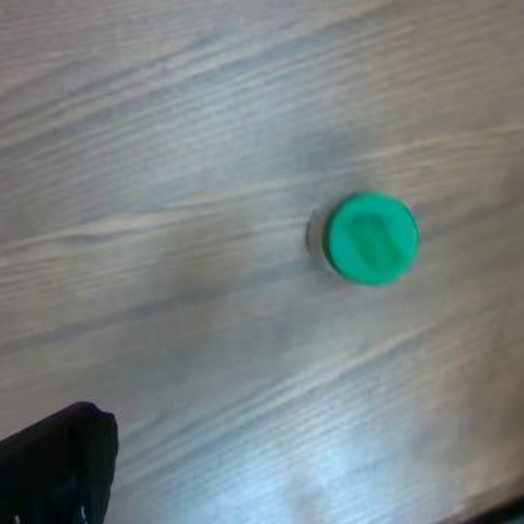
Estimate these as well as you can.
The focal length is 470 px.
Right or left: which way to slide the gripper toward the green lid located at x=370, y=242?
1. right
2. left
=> 1.
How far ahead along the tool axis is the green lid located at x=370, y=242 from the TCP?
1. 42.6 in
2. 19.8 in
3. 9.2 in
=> 3.
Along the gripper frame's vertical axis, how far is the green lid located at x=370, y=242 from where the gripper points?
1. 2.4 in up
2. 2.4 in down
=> 2.
